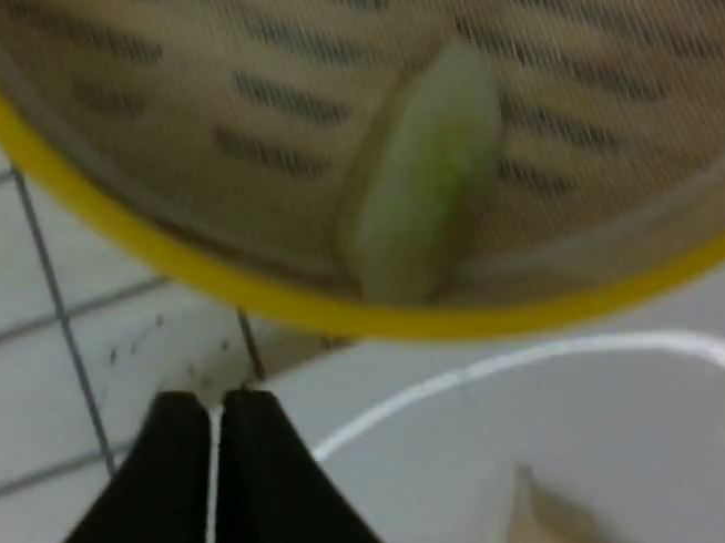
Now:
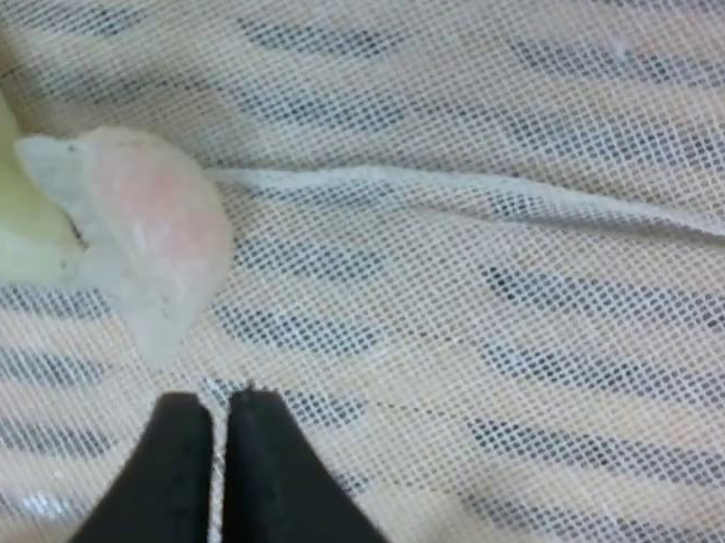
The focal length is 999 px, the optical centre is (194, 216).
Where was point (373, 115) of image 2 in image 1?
out of view
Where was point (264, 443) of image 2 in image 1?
on the gripper
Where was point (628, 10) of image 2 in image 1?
out of view
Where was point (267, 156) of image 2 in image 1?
out of view
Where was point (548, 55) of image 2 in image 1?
out of view
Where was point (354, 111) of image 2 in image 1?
out of view
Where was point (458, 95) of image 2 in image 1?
out of view
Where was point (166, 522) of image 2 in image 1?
on the gripper
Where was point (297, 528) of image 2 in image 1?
on the gripper
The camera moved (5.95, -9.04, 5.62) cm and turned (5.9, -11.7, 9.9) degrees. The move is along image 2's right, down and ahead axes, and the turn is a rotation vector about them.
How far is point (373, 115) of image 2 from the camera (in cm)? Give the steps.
Same point in image 1: out of view, so can't triangulate
Depth: about 18.1 cm
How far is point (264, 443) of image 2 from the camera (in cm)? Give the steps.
Same point in image 1: it moves with the camera, so can't triangulate
Depth: about 9.9 cm
